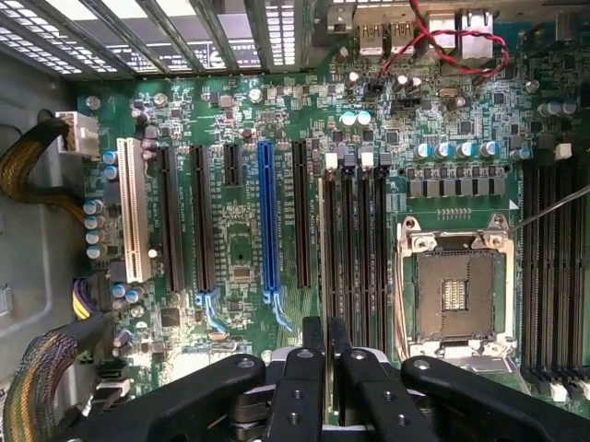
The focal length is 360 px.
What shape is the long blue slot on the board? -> It is a long, narrow rectangle.
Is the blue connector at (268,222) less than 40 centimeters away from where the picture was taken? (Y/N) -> Y
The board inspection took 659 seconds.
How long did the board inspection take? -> 659 seconds
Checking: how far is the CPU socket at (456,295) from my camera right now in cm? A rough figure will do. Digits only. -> 23
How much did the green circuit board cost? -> Can't tell from the photo
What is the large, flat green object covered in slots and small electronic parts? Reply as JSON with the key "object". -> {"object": "motherboard"}
